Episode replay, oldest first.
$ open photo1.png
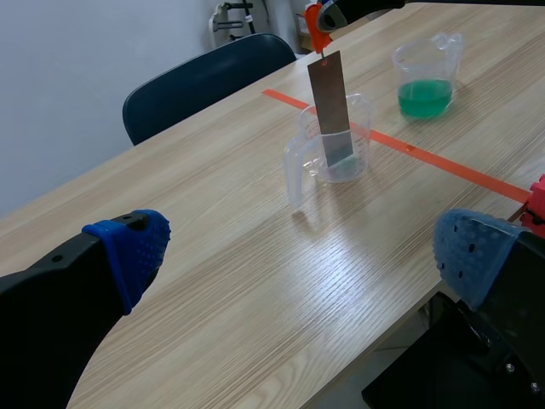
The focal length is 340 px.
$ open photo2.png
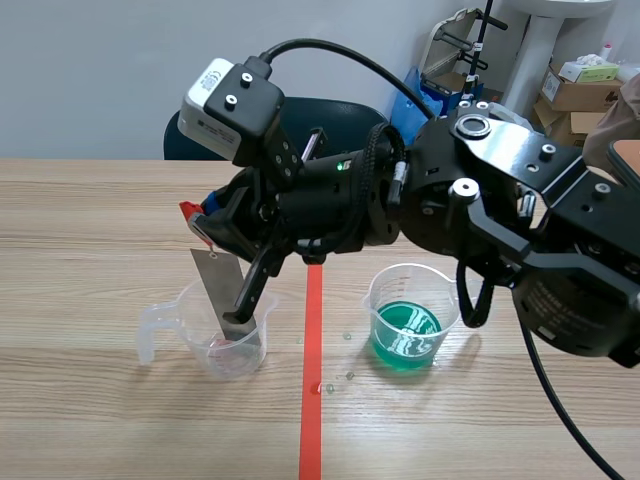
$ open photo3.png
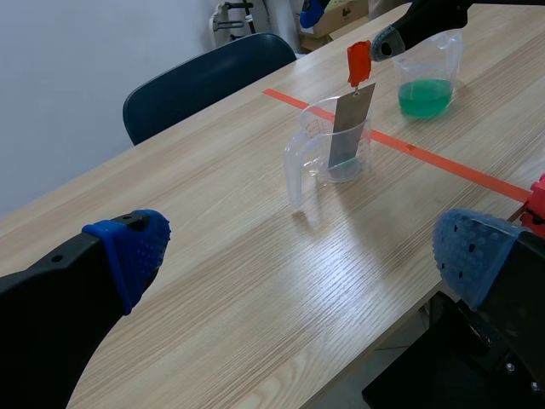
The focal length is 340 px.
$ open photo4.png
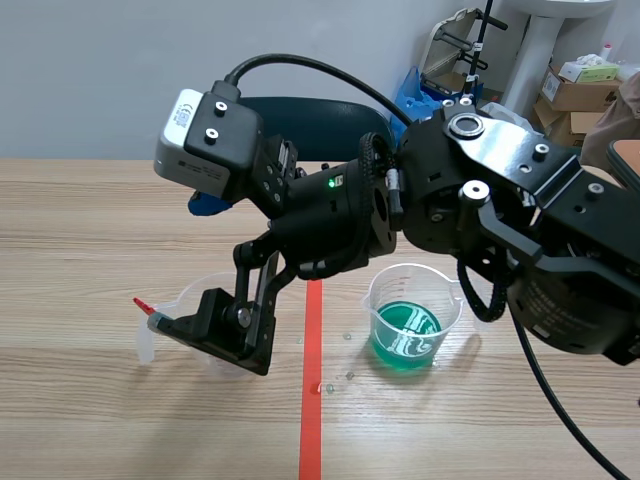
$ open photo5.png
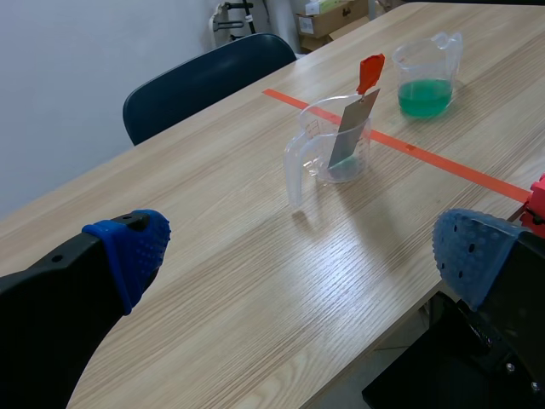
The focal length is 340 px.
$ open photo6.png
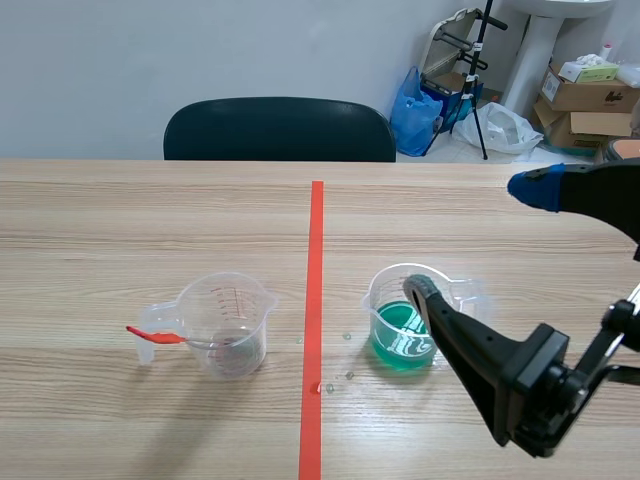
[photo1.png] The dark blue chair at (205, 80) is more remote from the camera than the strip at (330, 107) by 0.366 m.
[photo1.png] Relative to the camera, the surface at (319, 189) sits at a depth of 0.447 m.
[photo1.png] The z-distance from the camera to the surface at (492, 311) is 0.087 m.
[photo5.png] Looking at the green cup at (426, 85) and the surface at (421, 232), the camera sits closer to the surface at (421, 232).
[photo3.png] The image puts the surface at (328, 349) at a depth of 0.294 m.
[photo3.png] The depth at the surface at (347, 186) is 0.438 m.
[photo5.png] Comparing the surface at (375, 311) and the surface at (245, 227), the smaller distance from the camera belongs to the surface at (375, 311).
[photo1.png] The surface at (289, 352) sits 0.302 m from the camera.
